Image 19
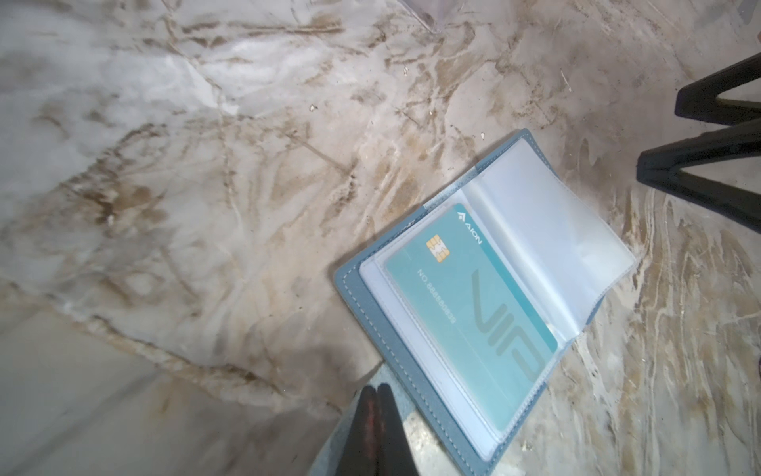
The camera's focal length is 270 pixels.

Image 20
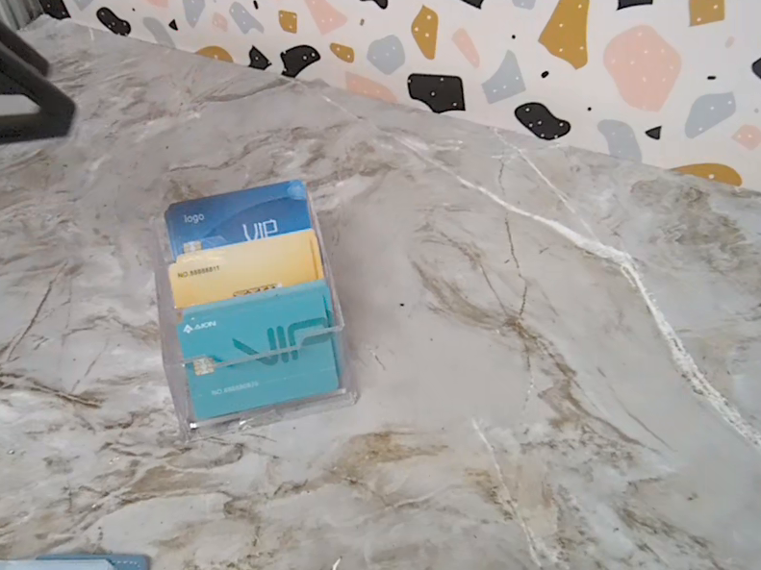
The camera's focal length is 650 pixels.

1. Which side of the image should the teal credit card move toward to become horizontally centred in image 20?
Right.
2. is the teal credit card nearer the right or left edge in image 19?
Right.
